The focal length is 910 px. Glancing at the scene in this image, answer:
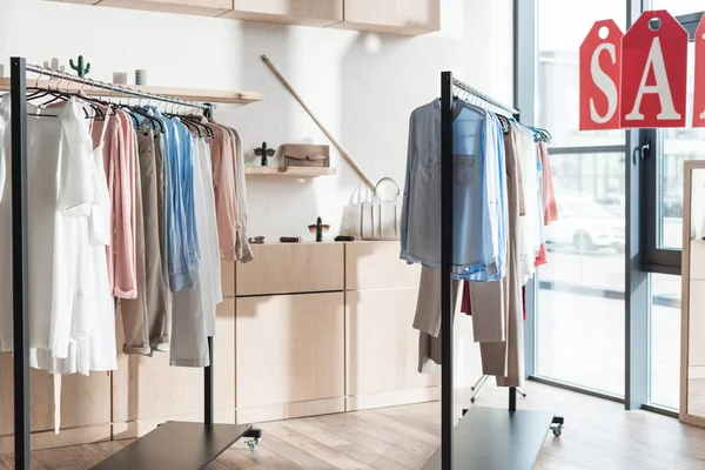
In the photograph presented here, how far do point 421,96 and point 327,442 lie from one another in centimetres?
234

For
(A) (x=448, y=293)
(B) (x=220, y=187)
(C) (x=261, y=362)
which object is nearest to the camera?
(A) (x=448, y=293)

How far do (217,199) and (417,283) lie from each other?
64.2 inches

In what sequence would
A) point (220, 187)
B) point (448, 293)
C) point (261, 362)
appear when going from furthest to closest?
point (261, 362) > point (220, 187) > point (448, 293)

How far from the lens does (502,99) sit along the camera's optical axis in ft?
19.8

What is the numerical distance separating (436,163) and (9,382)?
237cm

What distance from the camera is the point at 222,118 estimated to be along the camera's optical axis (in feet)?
16.9

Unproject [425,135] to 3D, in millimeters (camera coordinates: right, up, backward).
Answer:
(297, 401, -3686)

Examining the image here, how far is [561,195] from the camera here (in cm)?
586

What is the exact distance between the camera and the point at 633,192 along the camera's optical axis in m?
5.22

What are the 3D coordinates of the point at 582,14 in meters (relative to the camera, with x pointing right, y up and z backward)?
(1.43, 1.37, -5.67)

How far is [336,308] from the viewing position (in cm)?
523

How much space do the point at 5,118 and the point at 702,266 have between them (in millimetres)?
3545

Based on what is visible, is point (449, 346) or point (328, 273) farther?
point (328, 273)

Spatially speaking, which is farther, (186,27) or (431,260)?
(186,27)

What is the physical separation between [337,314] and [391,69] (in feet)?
5.25

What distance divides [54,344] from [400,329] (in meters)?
2.73

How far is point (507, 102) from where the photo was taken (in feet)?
19.9

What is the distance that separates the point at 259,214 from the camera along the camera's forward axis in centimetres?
529

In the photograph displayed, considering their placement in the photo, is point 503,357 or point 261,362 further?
point 261,362

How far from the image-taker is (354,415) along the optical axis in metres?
5.20

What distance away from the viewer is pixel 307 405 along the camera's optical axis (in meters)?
5.16

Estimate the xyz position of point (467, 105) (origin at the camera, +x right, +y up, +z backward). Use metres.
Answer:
(0.45, 0.51, -3.58)
